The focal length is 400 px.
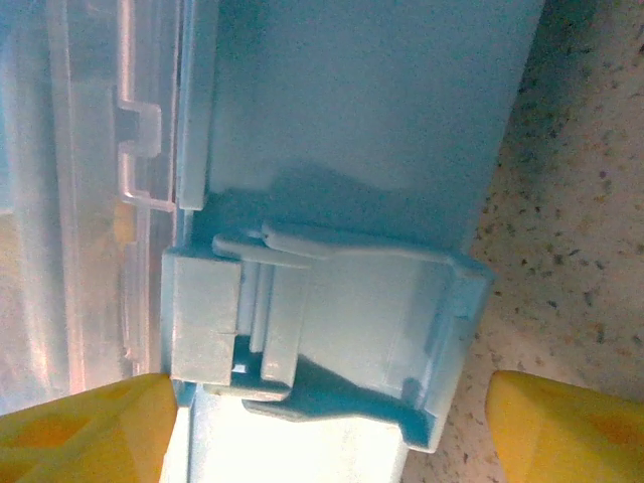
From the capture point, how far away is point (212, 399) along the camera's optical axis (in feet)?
0.305

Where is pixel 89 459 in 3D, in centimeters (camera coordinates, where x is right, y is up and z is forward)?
(-3.7, -3.4, 6.2)

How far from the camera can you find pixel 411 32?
7.7 centimetres

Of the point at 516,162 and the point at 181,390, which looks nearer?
the point at 181,390

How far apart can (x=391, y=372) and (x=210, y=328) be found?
0.135ft

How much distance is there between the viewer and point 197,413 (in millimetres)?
95

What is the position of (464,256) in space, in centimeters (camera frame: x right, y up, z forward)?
(3.0, -0.2, 8.4)

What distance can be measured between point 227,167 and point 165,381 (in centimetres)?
5.0

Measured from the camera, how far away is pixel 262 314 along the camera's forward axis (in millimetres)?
80

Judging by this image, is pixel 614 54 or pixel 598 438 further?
pixel 614 54

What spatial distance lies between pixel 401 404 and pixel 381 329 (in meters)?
0.020

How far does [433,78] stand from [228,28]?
4.2cm

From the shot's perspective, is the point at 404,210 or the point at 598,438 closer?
the point at 598,438

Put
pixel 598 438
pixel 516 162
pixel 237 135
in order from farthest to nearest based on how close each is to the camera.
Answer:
pixel 516 162 > pixel 237 135 > pixel 598 438

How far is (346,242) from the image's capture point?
0.264 ft

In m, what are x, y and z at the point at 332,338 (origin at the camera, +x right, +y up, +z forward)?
(0.002, -0.020, 0.086)

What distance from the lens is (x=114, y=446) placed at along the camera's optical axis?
0.225 feet

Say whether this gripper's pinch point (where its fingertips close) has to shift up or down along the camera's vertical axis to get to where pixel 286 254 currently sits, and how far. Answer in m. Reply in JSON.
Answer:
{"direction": "up", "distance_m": 0.033}

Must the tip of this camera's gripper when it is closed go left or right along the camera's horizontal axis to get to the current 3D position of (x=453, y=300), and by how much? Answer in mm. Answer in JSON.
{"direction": "right", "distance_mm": 26}

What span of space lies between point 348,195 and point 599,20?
7.4cm

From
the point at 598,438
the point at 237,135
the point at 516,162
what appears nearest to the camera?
the point at 598,438

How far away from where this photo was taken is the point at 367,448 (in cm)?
9.6

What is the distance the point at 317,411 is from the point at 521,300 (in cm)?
6.6

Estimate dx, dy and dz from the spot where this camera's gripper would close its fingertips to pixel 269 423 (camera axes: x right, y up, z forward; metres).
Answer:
(-0.015, -0.009, 0.002)

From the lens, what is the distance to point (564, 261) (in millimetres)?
98

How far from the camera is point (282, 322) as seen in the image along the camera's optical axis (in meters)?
0.080

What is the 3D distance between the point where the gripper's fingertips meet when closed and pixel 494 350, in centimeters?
5.9
